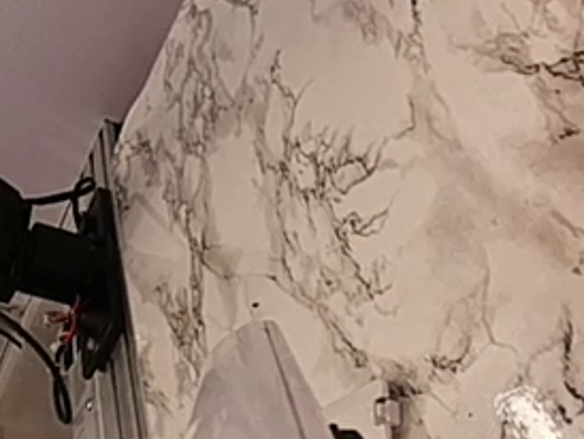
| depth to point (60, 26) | 0.692 m |
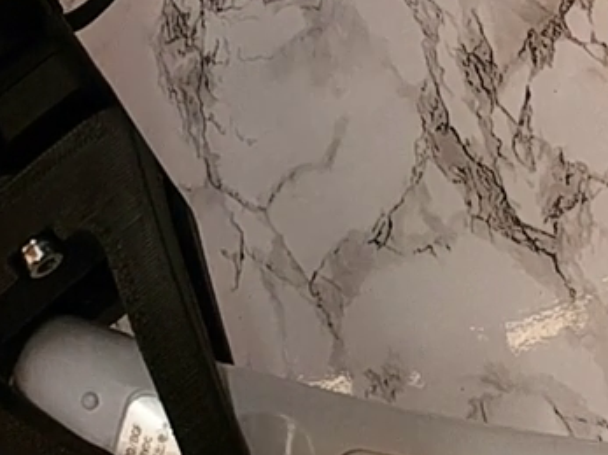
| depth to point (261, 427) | 0.106 m |
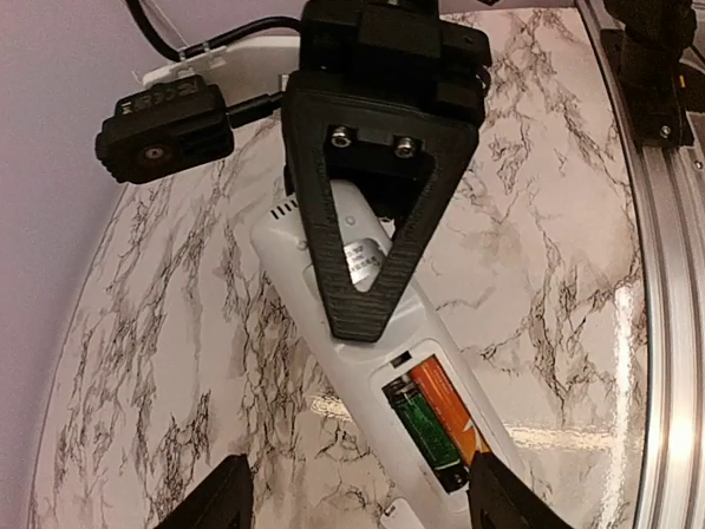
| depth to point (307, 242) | 0.126 m |
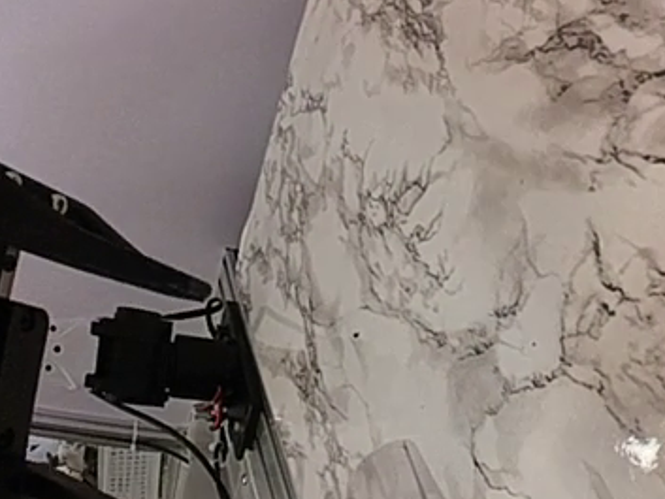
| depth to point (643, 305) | 0.170 m |
